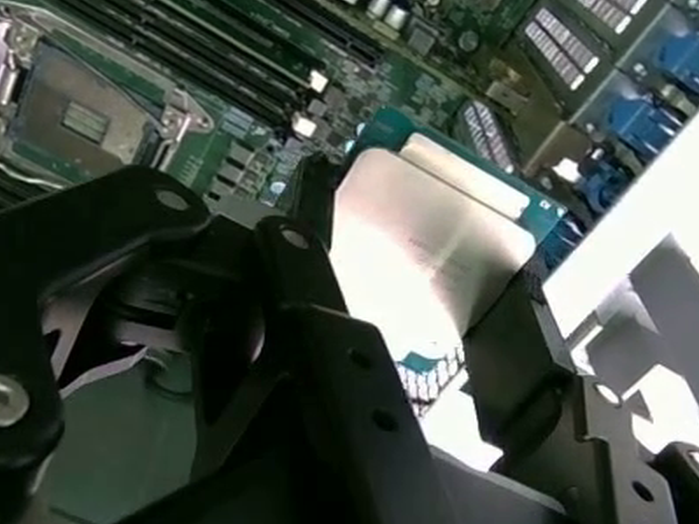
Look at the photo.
<question>Is the separation between the point at column 223, row 514 and the camera under 15 cm? Format: JSON</question>
<answer>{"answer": true}</answer>
<question>If you measured from the camera, would the point at column 459, row 283 or the point at column 570, row 165 be closer? Format: JSON</question>
<answer>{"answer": "point at column 459, row 283"}</answer>
<question>When you look at this picture and think about how far things are from the camera, which would you say is nearer, the point at column 685, row 363 or the point at column 142, row 258? Format: JSON</question>
<answer>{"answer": "point at column 142, row 258"}</answer>
<question>The point at column 645, row 325 is how far from the camera, in cm? Format: JSON</question>
<answer>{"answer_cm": 38.1}</answer>
